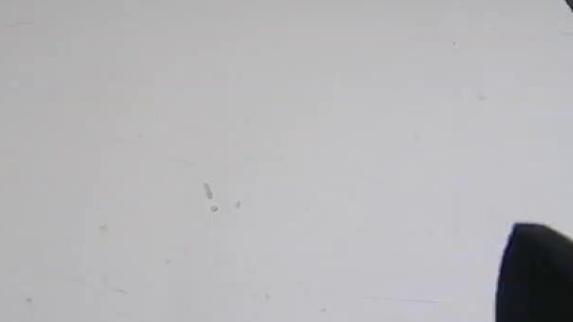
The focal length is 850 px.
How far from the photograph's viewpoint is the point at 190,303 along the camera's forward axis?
361 mm

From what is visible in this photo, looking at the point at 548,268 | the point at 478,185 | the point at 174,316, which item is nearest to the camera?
the point at 548,268

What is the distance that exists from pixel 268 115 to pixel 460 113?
0.112 metres

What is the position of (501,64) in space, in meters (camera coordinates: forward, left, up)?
(0.550, -0.136, 0.062)

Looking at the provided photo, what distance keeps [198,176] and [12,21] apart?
188 millimetres

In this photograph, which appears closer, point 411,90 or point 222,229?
point 222,229

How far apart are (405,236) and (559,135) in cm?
13.6

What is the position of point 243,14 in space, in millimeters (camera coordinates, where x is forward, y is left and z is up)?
(565, 28, 98)

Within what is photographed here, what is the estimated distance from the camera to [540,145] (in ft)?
1.582

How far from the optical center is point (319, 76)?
51.3 cm

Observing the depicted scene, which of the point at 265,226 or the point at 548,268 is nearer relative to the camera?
the point at 548,268

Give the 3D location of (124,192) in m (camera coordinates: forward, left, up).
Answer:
(0.409, 0.078, -0.015)

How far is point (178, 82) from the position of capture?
49.0cm

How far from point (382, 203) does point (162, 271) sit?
117 millimetres

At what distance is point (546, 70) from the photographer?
1.803 feet

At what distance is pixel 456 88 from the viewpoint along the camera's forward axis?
521 mm

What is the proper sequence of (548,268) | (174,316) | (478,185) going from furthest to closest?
(478,185)
(174,316)
(548,268)

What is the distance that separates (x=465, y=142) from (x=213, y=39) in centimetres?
16.8

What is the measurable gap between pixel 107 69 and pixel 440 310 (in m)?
0.235

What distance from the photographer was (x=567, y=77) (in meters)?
0.546

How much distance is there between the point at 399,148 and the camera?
46.6 centimetres

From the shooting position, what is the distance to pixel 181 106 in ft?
1.547

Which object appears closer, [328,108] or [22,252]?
[22,252]
